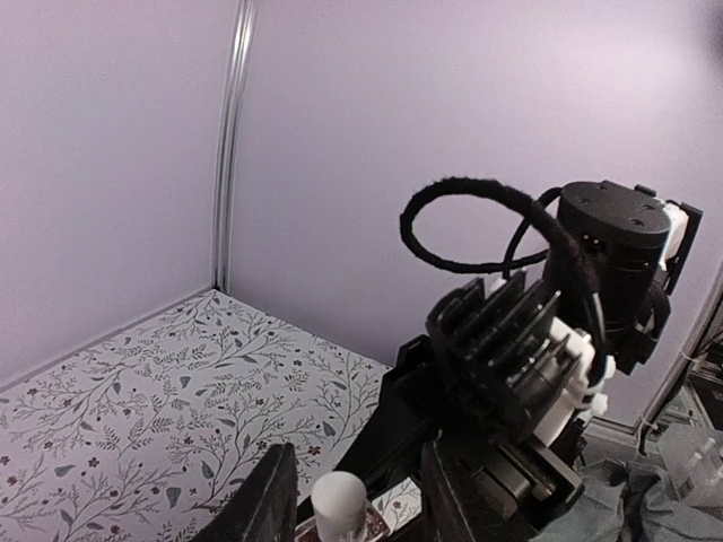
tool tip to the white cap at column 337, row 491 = 1 cm.
